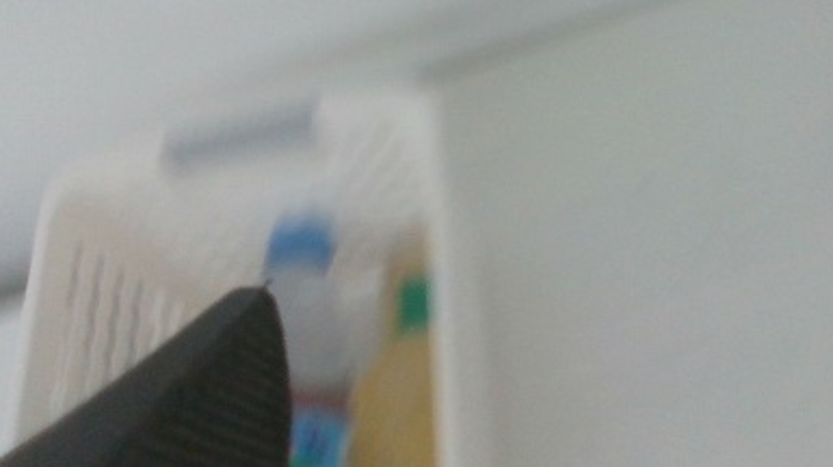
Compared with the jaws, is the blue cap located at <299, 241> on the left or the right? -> left
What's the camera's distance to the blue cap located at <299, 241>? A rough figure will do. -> 54 cm
